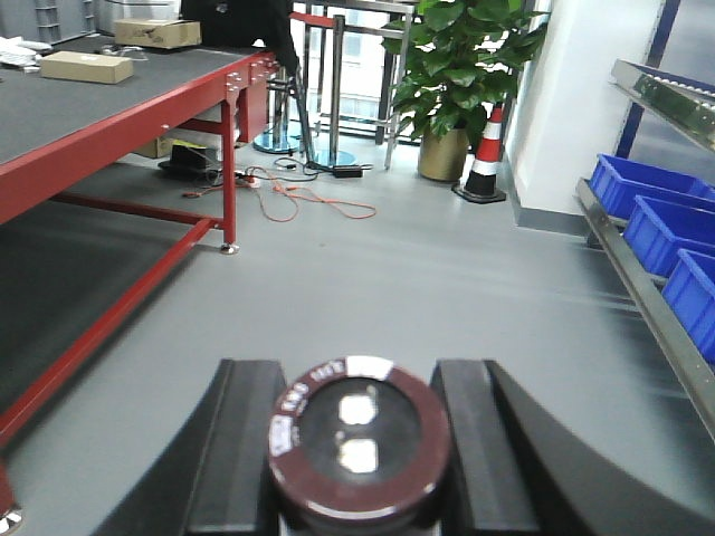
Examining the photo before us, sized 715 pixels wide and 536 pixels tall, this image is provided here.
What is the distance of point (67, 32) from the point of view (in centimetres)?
214.7

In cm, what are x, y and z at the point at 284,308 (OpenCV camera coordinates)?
(-27.9, 21.9, 204.1)

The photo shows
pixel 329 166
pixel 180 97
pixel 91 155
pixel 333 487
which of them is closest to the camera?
pixel 333 487

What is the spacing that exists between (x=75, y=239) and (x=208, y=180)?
84.4 cm

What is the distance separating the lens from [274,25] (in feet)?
7.711

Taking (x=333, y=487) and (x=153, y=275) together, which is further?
(x=153, y=275)

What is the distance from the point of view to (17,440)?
141.7 cm

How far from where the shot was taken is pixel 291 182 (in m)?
3.142

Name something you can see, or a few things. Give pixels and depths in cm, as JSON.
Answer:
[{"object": "shelf", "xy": [646, 283], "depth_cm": 173.4}, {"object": "cylindrical capacitor", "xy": [360, 438], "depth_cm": 9.0}]

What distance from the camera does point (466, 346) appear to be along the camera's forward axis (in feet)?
6.339

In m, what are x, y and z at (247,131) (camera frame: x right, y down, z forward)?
(-0.468, -0.494, 2.304)

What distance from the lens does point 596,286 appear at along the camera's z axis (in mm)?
2383

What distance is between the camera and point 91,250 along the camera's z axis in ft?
7.528

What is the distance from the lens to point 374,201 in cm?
300.9

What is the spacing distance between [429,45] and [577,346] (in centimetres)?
194.1

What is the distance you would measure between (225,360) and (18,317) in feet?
6.815

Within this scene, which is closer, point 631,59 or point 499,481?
point 499,481

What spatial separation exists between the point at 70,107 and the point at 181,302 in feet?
2.697
